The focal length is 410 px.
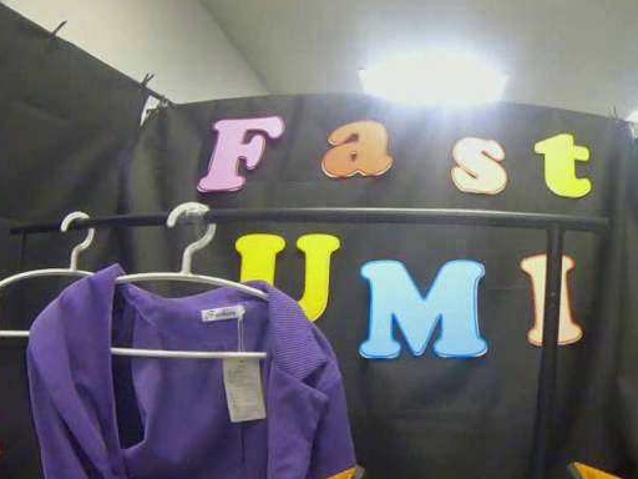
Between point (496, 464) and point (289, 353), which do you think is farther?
point (496, 464)

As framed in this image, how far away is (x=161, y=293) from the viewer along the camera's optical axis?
1.333m

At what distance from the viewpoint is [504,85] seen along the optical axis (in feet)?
10.350

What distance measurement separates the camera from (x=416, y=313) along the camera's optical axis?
1.102 metres

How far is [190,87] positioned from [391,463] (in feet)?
9.131

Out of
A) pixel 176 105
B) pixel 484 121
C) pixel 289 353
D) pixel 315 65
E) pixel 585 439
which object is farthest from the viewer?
pixel 315 65

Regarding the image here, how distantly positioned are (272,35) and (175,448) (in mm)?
3486

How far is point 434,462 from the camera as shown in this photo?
945 mm

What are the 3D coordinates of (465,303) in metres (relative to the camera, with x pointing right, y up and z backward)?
(0.416, -0.208, -1.072)

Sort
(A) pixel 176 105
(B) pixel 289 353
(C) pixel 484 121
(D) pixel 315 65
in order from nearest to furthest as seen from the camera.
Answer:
(B) pixel 289 353 → (C) pixel 484 121 → (A) pixel 176 105 → (D) pixel 315 65

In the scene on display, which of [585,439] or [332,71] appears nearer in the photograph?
[585,439]

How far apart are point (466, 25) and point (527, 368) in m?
2.832

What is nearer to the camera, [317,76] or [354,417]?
[354,417]

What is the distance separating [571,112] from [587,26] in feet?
5.663

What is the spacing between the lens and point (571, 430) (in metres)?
0.894

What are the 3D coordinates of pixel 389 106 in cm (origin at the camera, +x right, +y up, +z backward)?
(22.7, 56.6, -141.8)

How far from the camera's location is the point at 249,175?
4.704ft

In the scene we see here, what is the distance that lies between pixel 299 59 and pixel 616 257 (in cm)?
332.6

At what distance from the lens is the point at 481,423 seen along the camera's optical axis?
3.124 feet

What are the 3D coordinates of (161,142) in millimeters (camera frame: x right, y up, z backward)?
(-697, 461, -1567)

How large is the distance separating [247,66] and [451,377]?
139.02 inches

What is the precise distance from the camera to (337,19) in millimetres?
2777

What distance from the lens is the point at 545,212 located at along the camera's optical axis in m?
1.136
